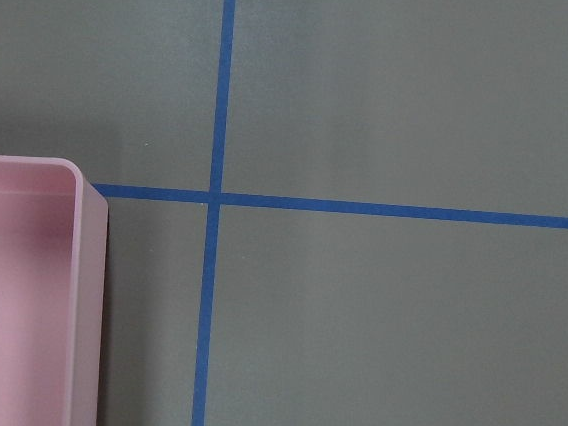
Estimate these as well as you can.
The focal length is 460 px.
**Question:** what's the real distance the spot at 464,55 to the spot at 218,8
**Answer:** ~226 millimetres.

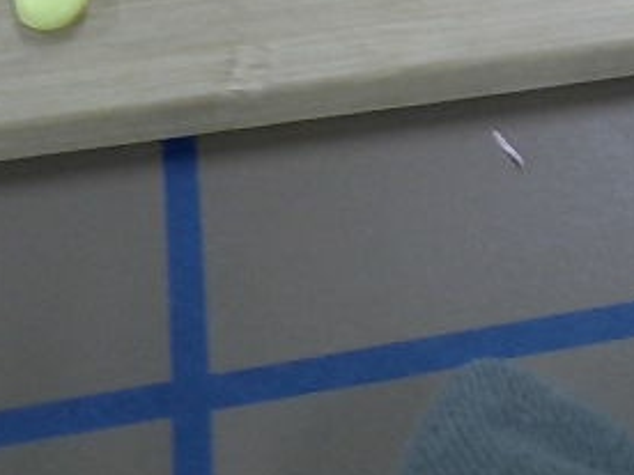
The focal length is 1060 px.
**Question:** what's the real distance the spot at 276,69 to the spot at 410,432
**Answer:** ~113 millimetres.

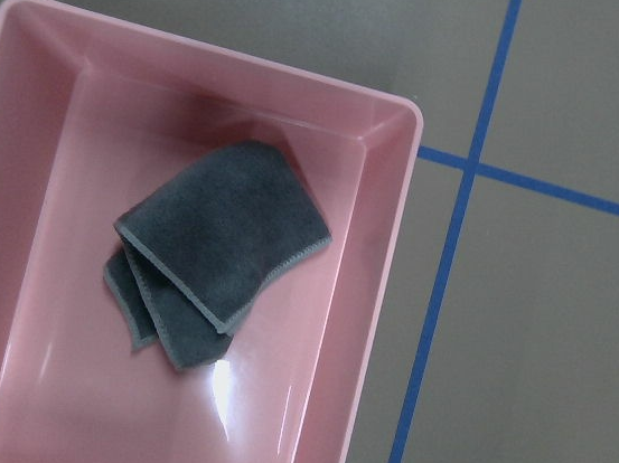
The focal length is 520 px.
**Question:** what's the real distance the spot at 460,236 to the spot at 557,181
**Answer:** ~96 millimetres.

